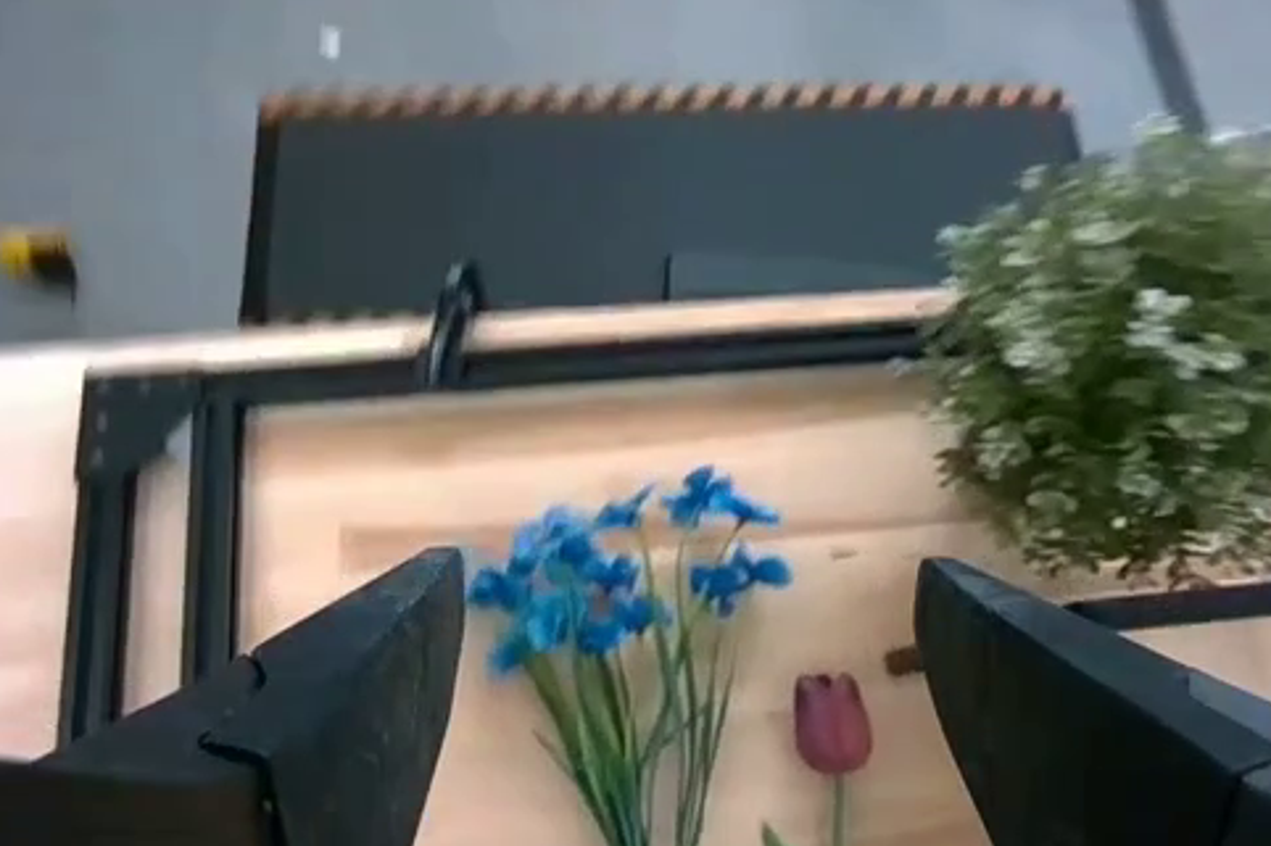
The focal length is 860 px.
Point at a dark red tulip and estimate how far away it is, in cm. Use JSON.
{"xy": [834, 723], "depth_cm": 40.5}
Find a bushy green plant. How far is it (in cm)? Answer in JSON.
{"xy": [1166, 367], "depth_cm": 28.2}
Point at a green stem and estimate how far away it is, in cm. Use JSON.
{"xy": [839, 784], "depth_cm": 41.9}
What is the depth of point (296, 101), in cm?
146.4
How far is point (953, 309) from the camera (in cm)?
36.5
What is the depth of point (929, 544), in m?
0.461
